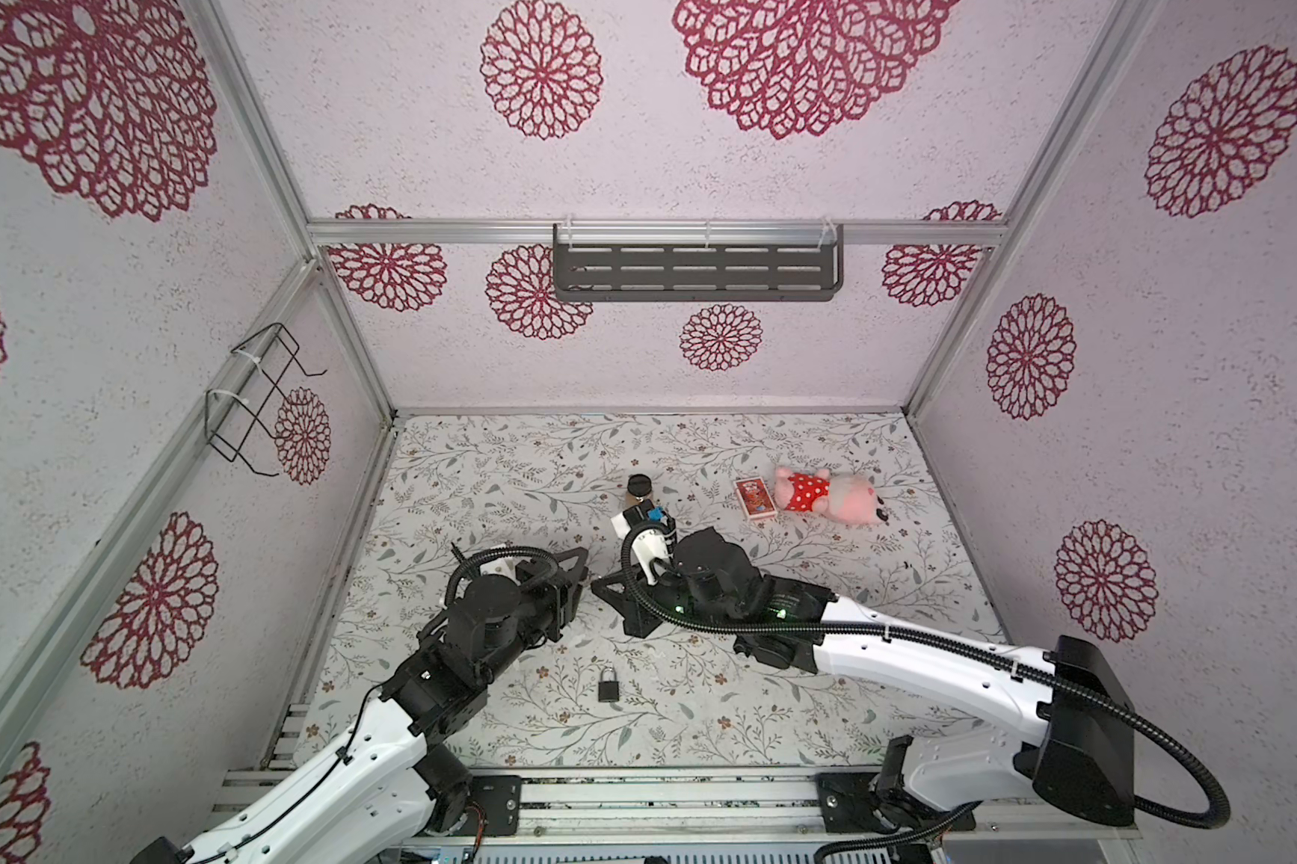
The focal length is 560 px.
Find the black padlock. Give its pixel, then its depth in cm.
(606, 690), 85.0 cm
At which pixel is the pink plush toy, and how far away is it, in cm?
(852, 499), 100.8 cm
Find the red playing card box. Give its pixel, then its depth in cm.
(753, 494), 107.0 cm
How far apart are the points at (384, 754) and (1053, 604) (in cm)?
97.6
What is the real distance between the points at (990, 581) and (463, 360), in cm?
111.3
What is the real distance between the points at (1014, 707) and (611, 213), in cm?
85.8
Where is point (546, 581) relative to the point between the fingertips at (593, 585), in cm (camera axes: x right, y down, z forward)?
-5.1, -2.0, -6.7
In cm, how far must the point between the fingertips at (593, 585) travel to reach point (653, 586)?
10.8
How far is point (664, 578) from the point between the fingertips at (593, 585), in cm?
11.7
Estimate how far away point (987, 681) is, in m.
0.445
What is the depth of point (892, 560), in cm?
100.2
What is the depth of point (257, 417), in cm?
78.2
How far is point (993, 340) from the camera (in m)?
1.030
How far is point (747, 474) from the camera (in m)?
1.128
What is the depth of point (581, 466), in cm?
113.6
